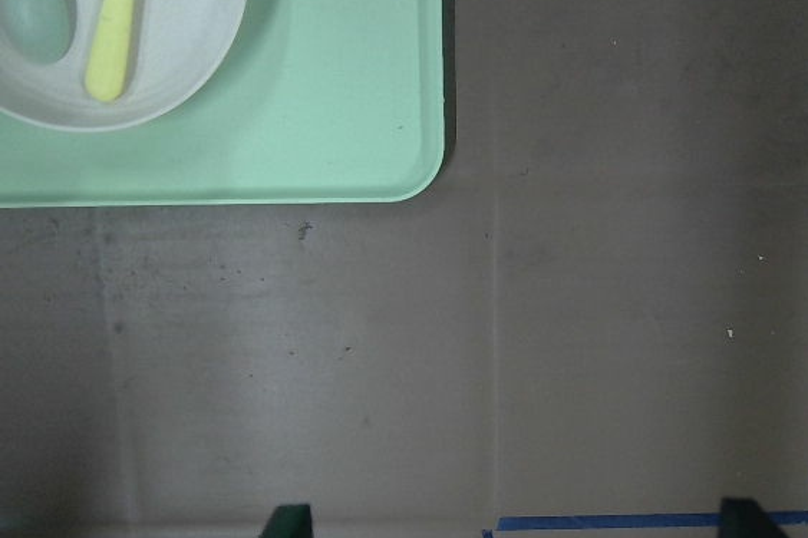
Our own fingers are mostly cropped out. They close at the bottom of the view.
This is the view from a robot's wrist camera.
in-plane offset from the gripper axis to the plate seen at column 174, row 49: 7in to the left, 7in up
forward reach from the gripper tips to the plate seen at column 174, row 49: 10in
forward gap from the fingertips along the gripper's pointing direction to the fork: 10in
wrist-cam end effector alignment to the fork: 8in to the left, 7in up
